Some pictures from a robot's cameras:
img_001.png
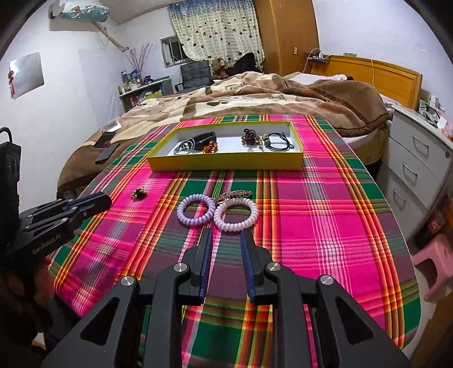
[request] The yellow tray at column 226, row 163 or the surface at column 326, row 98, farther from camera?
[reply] surface at column 326, row 98
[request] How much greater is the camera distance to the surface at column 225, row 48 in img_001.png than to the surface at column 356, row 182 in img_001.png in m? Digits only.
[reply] 1.799
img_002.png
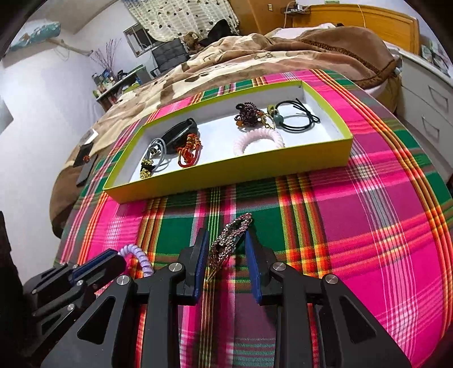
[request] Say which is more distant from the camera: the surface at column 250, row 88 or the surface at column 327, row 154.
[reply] surface at column 250, row 88
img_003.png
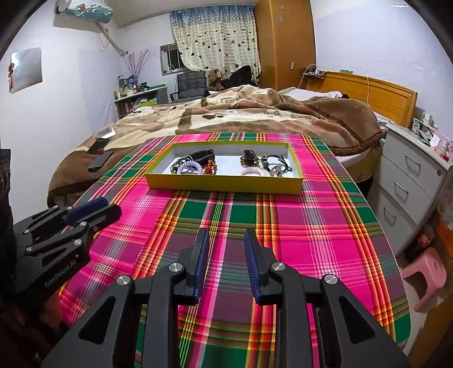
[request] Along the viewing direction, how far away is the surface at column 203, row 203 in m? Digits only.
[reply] 0.276
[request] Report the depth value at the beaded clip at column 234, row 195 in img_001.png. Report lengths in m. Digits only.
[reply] 0.230
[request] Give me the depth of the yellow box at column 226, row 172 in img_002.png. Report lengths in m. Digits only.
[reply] 0.152
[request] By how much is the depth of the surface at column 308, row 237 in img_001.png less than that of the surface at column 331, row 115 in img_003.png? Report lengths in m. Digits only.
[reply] 0.617
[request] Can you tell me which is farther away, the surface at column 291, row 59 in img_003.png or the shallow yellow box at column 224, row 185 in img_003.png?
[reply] surface at column 291, row 59 in img_003.png
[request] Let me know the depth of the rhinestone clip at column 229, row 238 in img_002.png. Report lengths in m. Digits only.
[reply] 0.122
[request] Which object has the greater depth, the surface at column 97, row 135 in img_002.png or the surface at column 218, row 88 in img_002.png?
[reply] surface at column 97, row 135 in img_002.png
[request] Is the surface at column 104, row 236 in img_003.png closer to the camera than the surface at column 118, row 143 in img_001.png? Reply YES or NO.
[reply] YES.
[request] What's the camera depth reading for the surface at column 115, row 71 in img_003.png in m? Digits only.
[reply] 1.793
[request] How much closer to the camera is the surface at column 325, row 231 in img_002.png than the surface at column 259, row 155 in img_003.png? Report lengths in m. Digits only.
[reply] 0.286
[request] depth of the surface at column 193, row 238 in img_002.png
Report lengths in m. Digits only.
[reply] 0.144
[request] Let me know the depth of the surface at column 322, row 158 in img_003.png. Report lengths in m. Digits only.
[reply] 0.378
